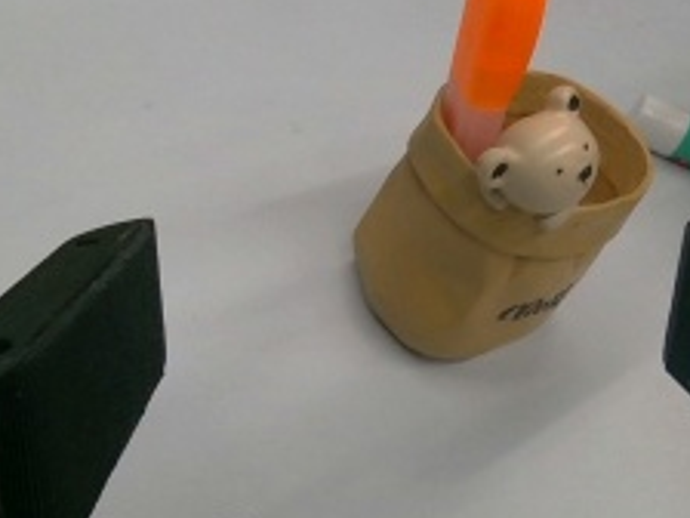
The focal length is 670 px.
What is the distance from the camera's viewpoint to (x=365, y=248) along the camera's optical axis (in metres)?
0.238

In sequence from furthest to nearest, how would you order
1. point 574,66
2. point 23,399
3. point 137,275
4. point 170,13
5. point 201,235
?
point 574,66 > point 170,13 > point 201,235 > point 137,275 > point 23,399

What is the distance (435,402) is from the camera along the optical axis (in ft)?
0.747

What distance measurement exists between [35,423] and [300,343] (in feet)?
0.536

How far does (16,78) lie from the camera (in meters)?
0.285

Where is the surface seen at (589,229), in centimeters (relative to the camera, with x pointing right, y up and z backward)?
(7.3, 0.9, -19.6)

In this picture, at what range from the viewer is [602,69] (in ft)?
1.306

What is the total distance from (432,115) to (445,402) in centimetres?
9.7

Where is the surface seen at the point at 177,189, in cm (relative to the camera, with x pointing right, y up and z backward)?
(-6.5, 2.7, -26.4)

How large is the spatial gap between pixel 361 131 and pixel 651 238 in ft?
0.477

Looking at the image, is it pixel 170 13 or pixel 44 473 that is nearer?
pixel 44 473

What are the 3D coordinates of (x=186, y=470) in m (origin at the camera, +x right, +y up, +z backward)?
(-0.046, -0.061, -0.196)

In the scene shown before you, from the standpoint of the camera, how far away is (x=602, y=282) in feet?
0.926

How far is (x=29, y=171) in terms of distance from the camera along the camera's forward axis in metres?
0.255

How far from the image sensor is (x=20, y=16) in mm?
310

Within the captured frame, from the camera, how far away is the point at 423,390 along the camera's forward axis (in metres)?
0.230

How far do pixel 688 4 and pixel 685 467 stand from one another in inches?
15.55

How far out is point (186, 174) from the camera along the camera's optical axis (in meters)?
0.270

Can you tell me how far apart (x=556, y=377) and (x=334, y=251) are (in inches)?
3.79

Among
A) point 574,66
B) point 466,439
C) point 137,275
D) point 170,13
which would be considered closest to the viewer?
point 137,275

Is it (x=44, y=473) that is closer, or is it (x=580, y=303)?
(x=44, y=473)

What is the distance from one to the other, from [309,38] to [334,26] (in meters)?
0.022

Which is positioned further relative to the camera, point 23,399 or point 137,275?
point 137,275
